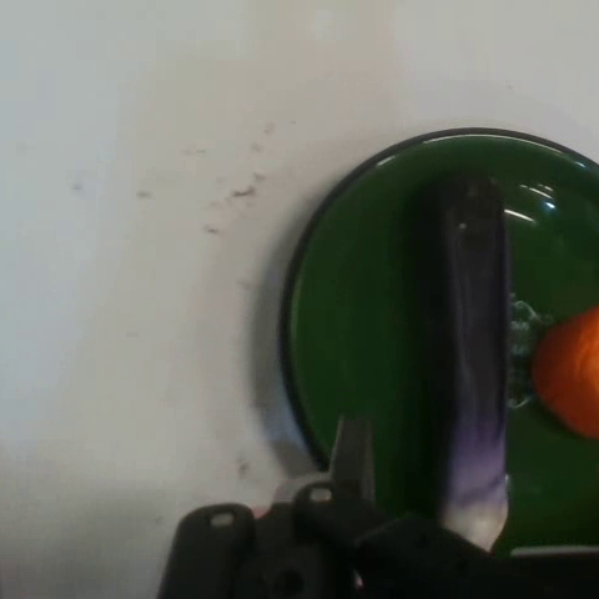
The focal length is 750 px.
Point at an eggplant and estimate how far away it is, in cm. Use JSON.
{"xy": [472, 343], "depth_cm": 33.8}
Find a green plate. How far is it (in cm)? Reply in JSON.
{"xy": [590, 246], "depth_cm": 41.6}
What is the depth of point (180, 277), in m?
0.364
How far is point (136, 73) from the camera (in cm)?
39.2
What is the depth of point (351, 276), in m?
0.367
